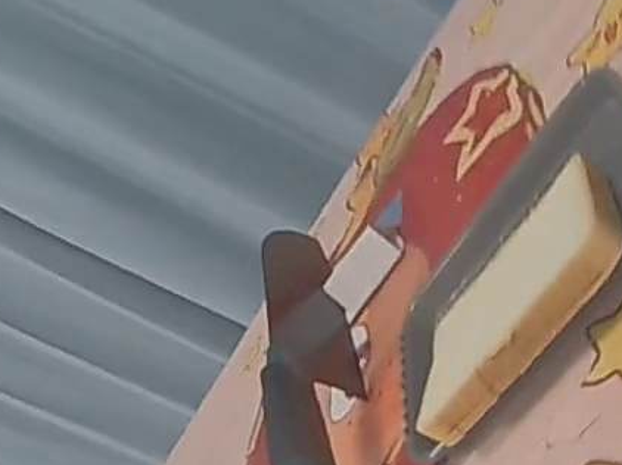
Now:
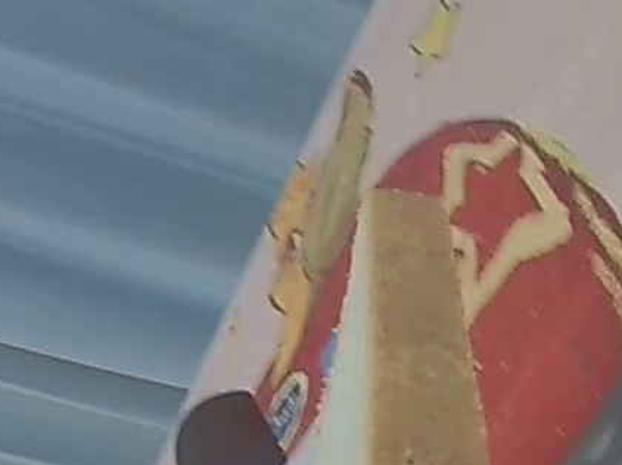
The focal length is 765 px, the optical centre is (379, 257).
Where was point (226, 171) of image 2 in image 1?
[329, 149]
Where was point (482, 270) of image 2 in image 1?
[474, 147]
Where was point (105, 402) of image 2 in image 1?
[189, 334]
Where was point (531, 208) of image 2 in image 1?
[506, 108]
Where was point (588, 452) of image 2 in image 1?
[492, 206]
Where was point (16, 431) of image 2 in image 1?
[107, 347]
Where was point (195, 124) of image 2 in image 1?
[310, 103]
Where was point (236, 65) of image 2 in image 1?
[352, 59]
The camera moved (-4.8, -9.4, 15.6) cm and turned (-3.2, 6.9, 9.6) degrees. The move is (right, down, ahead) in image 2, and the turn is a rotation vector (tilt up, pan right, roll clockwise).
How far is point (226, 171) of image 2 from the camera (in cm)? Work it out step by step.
Match in image 1: (329, 149)
Lens distortion: small
With the camera's turn undone = (329, 149) rotated by (3.2, -6.9, -9.6) degrees = (213, 121)
Disparity in y = 121 - 171 = -50 px
Pixels from centre = 121 - 257 = -136 px
Depth = (focal length × move down - pixels from centre × move ahead) / disparity = (765 × (-9.4) - (-136) × 15.6) / (-50) = (-7191 - (-2121.6)) / (-50) = -5069.4 / (-50) = 101.4 cm
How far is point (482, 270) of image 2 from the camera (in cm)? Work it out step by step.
Match in image 1: (474, 147)
Lens distortion: small
With the camera's turn undone = (474, 147) rotated by (3.2, -6.9, -9.6) degrees = (359, 97)
Disparity in y = 97 - 270 = -173 px
Pixels from centre = 97 - 257 = -160 px
Depth = (focal length × move down - pixels from centre × move ahead) / disparity = (765 × (-9.4) - (-160) × 15.6) / (-173) = (-7191 - (-2496)) / (-173) = -4695 / (-173) = 27.1 cm
